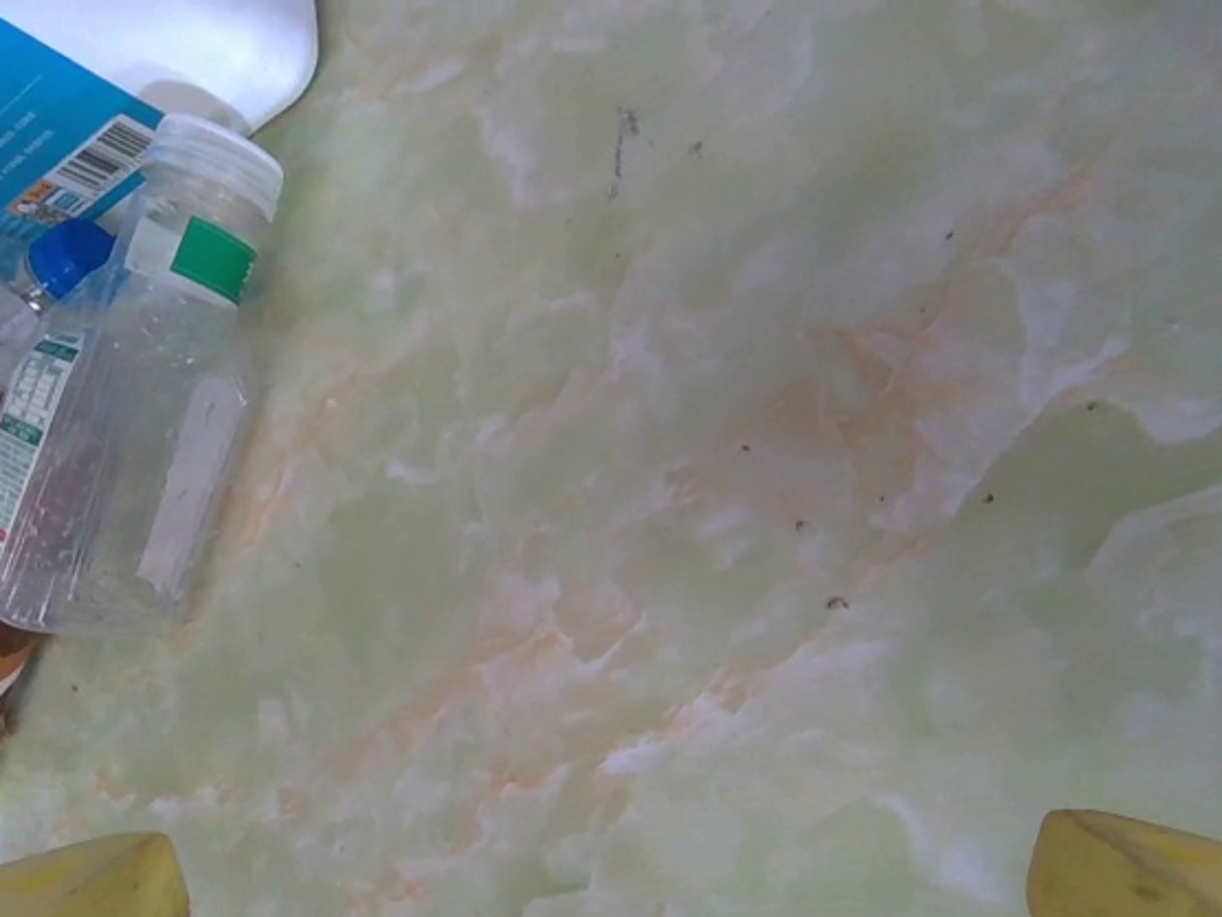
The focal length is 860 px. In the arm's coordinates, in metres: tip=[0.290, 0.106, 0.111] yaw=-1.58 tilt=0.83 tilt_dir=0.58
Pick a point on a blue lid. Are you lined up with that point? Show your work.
Blue lid: at (78, 247)
Going straight down, the gripper lands at: (854, 794)
Offset right in the picture ≈ -0.255 m
Offset up in the picture ≈ 0.190 m
Picture right, in the arm's axes = (cos(yaw), sin(yaw)) = (cos(-1.58), sin(-1.58)) = (-0.009, -1.000)
Picture up, in the arm's axes = (-sin(yaw), cos(yaw)) = (1.000, -0.009)
Move = offset right * picture right + offset up * picture up = -0.255 * (-0.009, -1.000) + 0.190 * (1.000, -0.009) = (0.192, 0.253) m
Target = tip + move = (0.290, 0.106) + (0.192, 0.253) = (0.482, 0.359) m
Length of the move = sqrt(0.192^2 + 0.253^2) = 0.318 m
Lined up (within 0.02 m)? 0.318 >= 0.02, so no
